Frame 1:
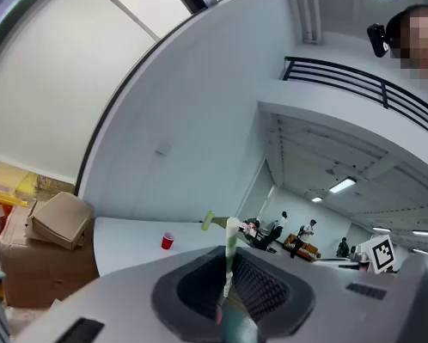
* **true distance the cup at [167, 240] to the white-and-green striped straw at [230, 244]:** 65.1 cm.
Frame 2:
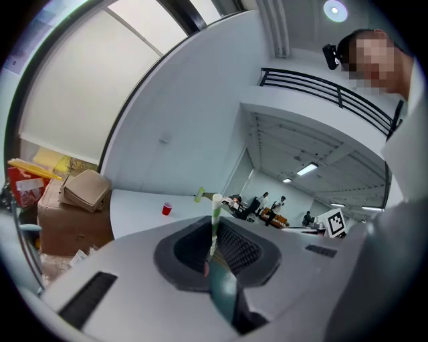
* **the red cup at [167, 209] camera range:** 62.3 cm.
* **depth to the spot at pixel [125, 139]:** 54.0 cm.
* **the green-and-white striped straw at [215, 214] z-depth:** 9.3 cm.
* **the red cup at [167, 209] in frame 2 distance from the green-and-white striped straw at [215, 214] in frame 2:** 65.6 cm.
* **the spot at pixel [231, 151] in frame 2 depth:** 201.4 cm.
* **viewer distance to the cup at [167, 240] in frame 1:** 60.4 cm.
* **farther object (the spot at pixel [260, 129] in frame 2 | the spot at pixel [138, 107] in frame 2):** The spot at pixel [260, 129] in frame 2.
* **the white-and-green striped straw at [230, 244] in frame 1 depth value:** 8.7 cm.
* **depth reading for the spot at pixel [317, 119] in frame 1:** 121.6 cm.
